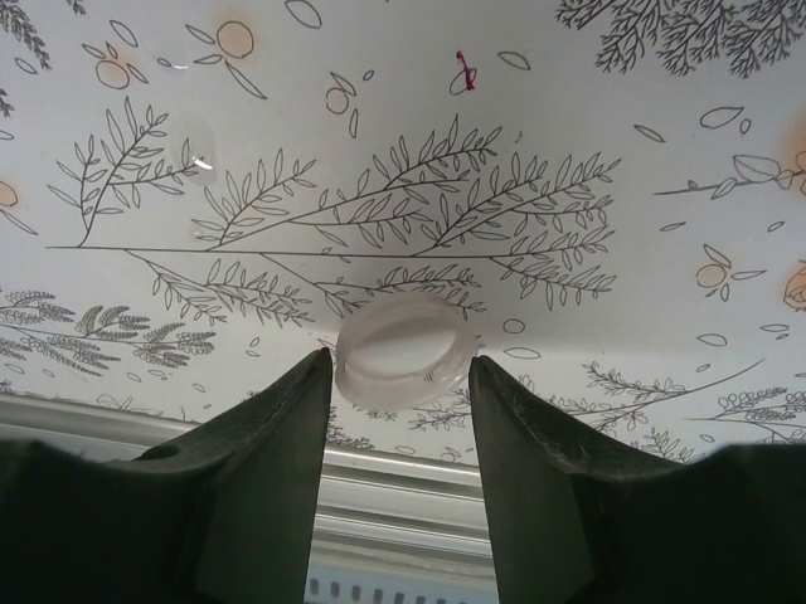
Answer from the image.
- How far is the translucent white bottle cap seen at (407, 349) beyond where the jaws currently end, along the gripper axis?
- 0.9 centimeters from the fingertips.
